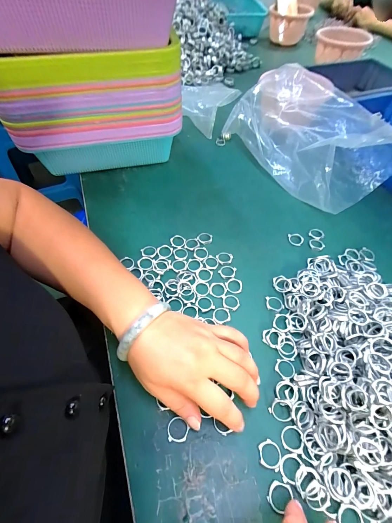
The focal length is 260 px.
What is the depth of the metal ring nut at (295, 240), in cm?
39.0
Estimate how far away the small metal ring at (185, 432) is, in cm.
24.5
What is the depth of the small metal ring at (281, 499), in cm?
22.0
